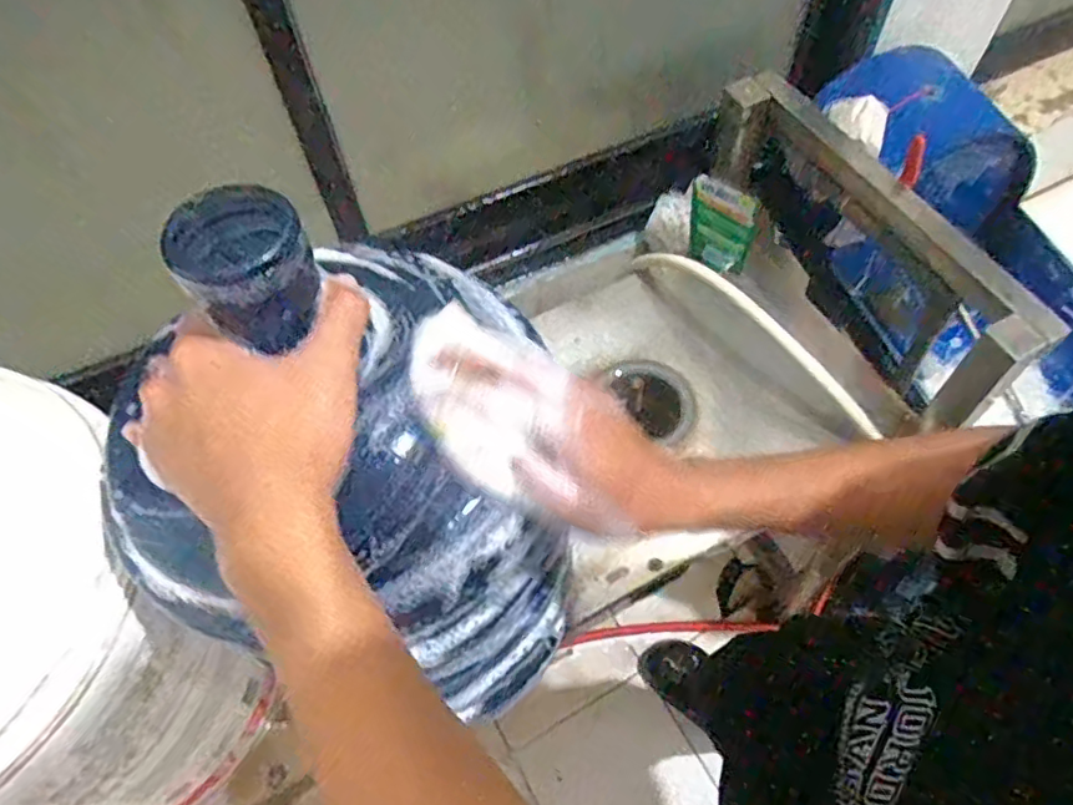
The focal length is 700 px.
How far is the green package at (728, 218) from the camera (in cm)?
89.9
